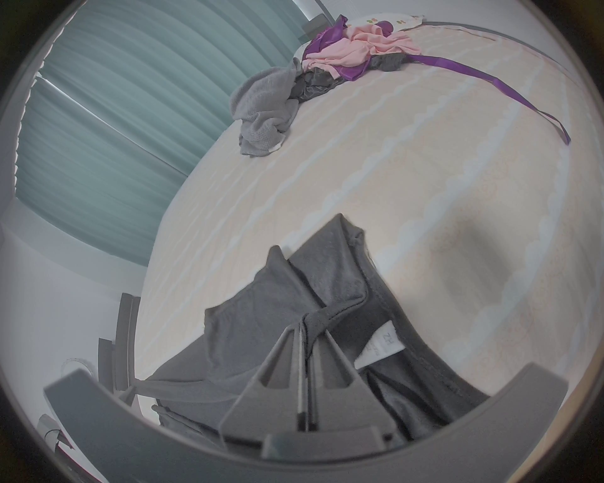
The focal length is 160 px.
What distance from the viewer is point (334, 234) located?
0.412 feet

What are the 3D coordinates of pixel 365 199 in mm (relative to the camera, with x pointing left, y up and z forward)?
(-56, 37, 134)

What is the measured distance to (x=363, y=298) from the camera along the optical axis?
0.319 feet

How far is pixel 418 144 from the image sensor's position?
0.394 ft

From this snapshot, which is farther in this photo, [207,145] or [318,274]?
[207,145]

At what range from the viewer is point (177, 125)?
3.127ft

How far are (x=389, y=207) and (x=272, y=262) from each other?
0.112 metres

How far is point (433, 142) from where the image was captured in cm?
11.1

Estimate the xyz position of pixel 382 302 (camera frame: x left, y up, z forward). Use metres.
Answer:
(-0.051, -0.038, 0.093)

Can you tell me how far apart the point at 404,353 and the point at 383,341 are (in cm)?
1.5

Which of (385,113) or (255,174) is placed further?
(255,174)

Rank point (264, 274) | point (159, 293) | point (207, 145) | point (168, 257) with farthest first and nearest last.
point (207, 145) → point (168, 257) → point (159, 293) → point (264, 274)

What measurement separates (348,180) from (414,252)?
92 millimetres

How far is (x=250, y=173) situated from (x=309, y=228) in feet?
0.689

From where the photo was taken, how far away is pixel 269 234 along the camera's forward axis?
0.188 meters

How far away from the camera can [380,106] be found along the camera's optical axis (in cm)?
16.6

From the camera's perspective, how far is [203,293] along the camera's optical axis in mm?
232

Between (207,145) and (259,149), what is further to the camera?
(207,145)

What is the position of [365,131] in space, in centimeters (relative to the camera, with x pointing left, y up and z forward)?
(-7.7, 13.2, 16.4)

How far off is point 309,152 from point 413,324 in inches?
8.80

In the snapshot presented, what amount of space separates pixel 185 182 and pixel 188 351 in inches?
49.49

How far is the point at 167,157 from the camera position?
109.8 centimetres

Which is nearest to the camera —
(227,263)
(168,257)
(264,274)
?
(264,274)
